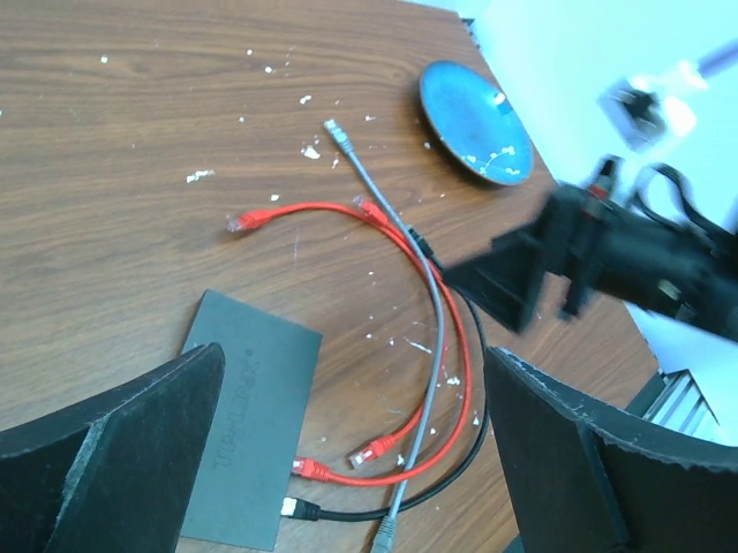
Along the camera's viewing axis, the spot at pixel (427, 73) is 61.8 cm out.
Between the spot at pixel (67, 356) and the spot at pixel (456, 99), the one more in the foreground is the spot at pixel (67, 356).
The image puts the spot at pixel (118, 159) at a depth of 36.2 cm.
In camera coordinates, the spot at pixel (484, 156) has a depth of 64.7 cm.
Along the camera's viewing axis, the spot at pixel (623, 521) is 6.7 cm out.
The spot at pixel (152, 448) appears at a camera distance of 10.1 cm.
Measured point to point, the spot at pixel (484, 156) and the spot at pixel (623, 521) are 63.0 cm apart.
From the spot at pixel (67, 356) to the spot at pixel (118, 159) it is 16.4 cm.
